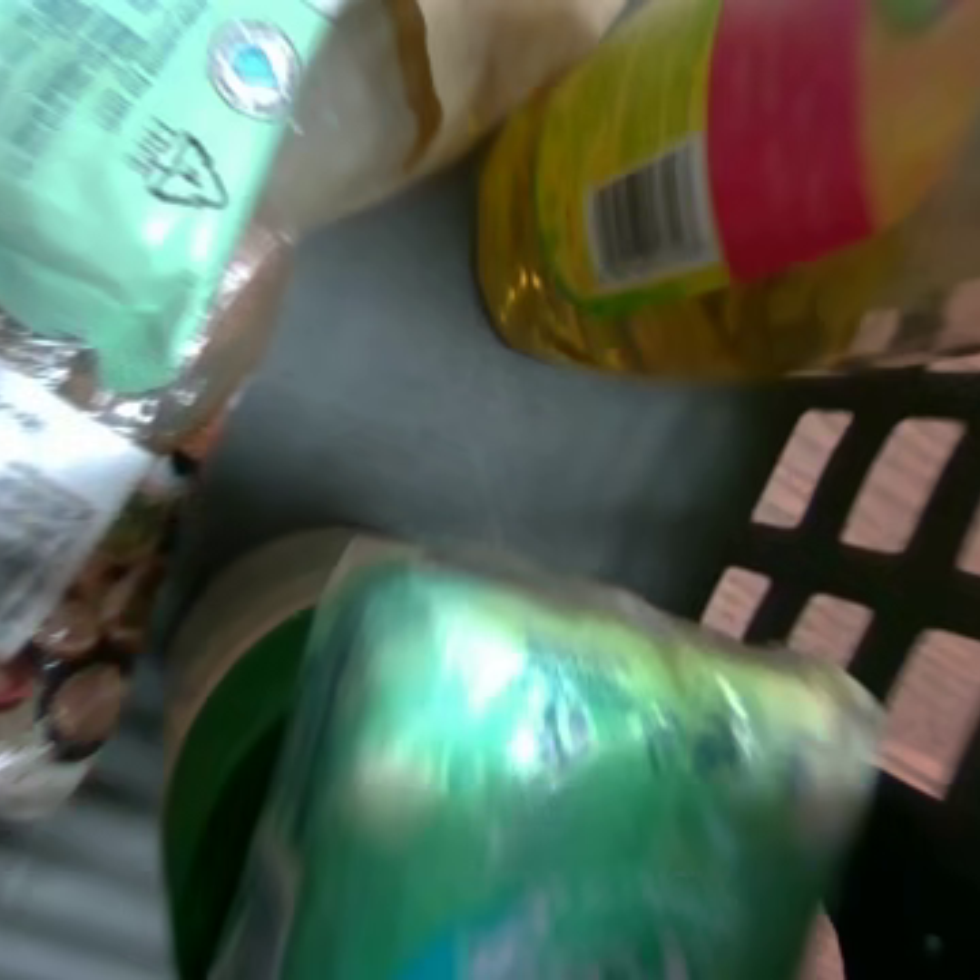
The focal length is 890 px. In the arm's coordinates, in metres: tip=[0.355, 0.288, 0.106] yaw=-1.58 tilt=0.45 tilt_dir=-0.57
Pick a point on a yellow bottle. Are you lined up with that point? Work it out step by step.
Yellow bottle: at (711, 175)
Where the gripper would land: (374, 805)
Error right in the image ≈ 0.045 m
Error up in the image ≈ 0.072 m
Image right, in the arm's axes = (cos(yaw), sin(yaw)) = (cos(-1.58), sin(-1.58)) = (-0.009, -1.000)
Image up, in the arm's axes = (-sin(yaw), cos(yaw)) = (1.000, -0.009)
Move = error right × image right + error up × image up = 0.045 × (-0.009, -1.000) + 0.072 × (1.000, -0.009) = (0.072, -0.046) m
New position = tip + move = (0.355, 0.288) + (0.072, -0.046) = (0.427, 0.242) m
Distance to move = √(0.072² + (-0.046)²) = 0.085 m
Lined up (within 0.02 m)? 0.085 ≥ 0.02, so no
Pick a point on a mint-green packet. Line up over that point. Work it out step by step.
Mint-green packet: at (28, 140)
Where the gripper would land: (374, 805)
Error right in the image ≈ -0.037 m
Error up in the image ≈ 0.076 m
Image right, in the arm's axes = (cos(yaw), sin(yaw)) = (cos(-1.58), sin(-1.58)) = (-0.009, -1.000)
Image up, in the arm's axes = (-sin(yaw), cos(yaw)) = (1.000, -0.009)
Move = error right × image right + error up × image up = -0.037 × (-0.009, -1.000) + 0.076 × (1.000, -0.009) = (0.076, 0.036) m
New position = tip + move = (0.355, 0.288) + (0.076, 0.036) = (0.431, 0.324) m
Distance to move = √(0.076² + 0.036²) = 0.084 m
Already lined up (within 0.02 m)? 0.084 ≥ 0.02, so no
